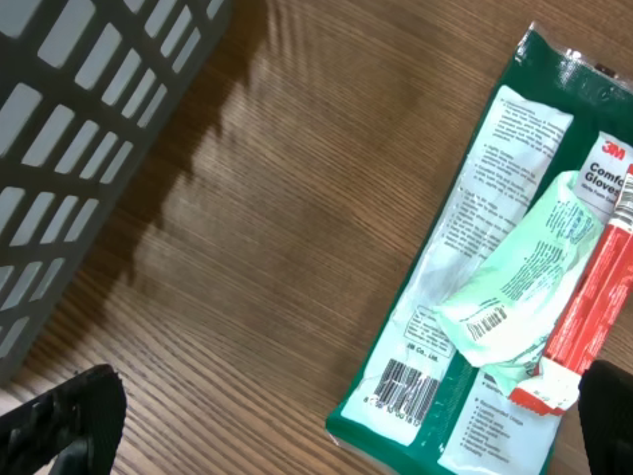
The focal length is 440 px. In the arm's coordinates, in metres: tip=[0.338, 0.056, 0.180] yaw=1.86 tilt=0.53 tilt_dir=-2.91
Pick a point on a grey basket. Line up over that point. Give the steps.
Grey basket: pixel (61, 70)
Where the gripper would land: (341, 307)
Error right in the image ≈ -0.112 m
Error up in the image ≈ 0.102 m
Image right, in the arm's axes = (cos(yaw), sin(yaw)) = (cos(1.86), sin(1.86)) = (-0.285, 0.958)
Image up, in the arm's axes = (-sin(yaw), cos(yaw)) = (-0.958, -0.285)
Move = error right × image right + error up × image up = -0.112 × (-0.285, 0.958) + 0.102 × (-0.958, -0.285) = (-0.066, -0.136) m
Target = tip + move = (0.338, 0.056) + (-0.066, -0.136) = (0.272, -0.080) m
Distance to move = √((-0.066)² + (-0.136)²) = 0.151 m
Lined up before the move (within 0.02 m)? 0.151 ≥ 0.02, so no
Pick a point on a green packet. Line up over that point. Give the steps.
Green packet: pixel (427, 416)
Where the gripper would land: (341, 307)
Error right in the image ≈ 0.054 m
Error up in the image ≈ -0.065 m
Image right, in the arm's axes = (cos(yaw), sin(yaw)) = (cos(1.86), sin(1.86)) = (-0.285, 0.958)
Image up, in the arm's axes = (-sin(yaw), cos(yaw)) = (-0.958, -0.285)
Move = error right × image right + error up × image up = 0.054 × (-0.285, 0.958) + (-0.065) × (-0.958, -0.285) = (0.047, 0.070) m
Target = tip + move = (0.338, 0.056) + (0.047, 0.070) = (0.385, 0.126) m
Distance to move = √(0.047² + 0.070²) = 0.084 m
Lined up before the move (within 0.02 m)? 0.084 ≥ 0.02, so no
